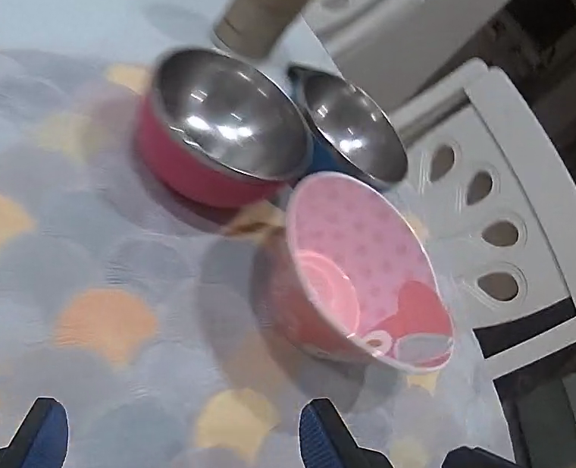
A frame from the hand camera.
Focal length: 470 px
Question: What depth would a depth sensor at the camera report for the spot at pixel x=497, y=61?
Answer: Looks like 396 centimeters.

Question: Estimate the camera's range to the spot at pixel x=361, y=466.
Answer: Around 9 centimeters.

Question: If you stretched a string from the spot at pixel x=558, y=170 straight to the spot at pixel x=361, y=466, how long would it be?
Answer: Approximately 49 centimeters.

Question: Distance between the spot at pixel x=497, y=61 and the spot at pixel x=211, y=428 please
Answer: Looks like 464 centimeters.

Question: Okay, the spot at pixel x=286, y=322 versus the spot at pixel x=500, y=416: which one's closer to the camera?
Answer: I'd say the spot at pixel x=286, y=322.

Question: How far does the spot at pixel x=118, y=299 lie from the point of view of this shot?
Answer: 23 centimeters from the camera.

